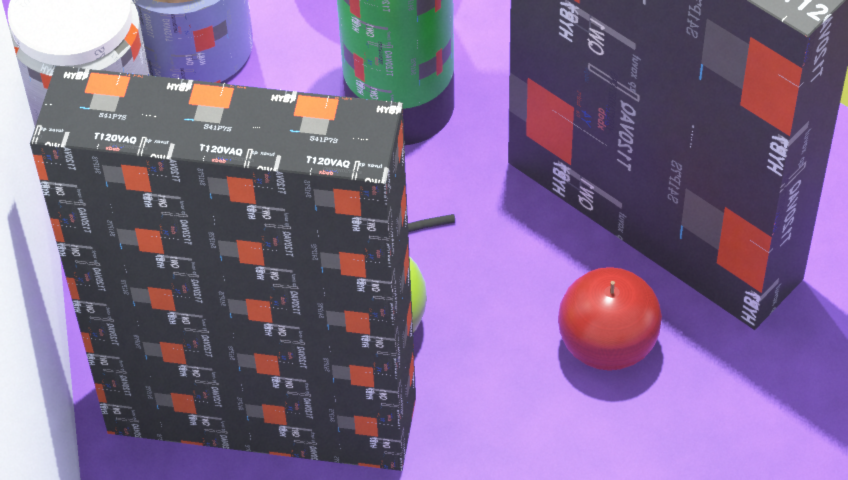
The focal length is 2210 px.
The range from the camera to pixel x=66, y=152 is 3.8 ft.
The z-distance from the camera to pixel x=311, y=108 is 3.8 ft.
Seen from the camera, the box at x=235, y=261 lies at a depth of 3.9 ft.
